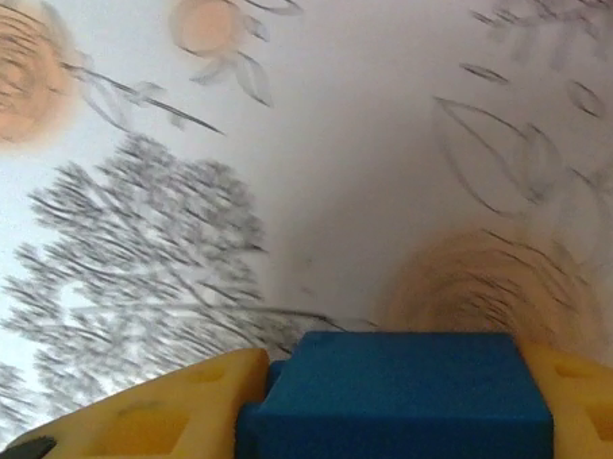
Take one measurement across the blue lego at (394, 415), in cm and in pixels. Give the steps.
Real size ≈ 4.2 cm
Opposite edges: (239, 415), (551, 415)
Size in the image = 551 - 239 = 312 px
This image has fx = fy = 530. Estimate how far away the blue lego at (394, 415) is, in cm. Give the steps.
Depth = focal length × real size / size in the image = 530 × 4.2 / 312 = 7.1 cm
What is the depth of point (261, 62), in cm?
9.8
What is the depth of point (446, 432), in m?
0.07
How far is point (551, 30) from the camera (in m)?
0.10
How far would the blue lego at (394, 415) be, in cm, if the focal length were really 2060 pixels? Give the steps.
Depth = focal length × real size / size in the image = 2060 × 4.2 / 312 = 27.7 cm
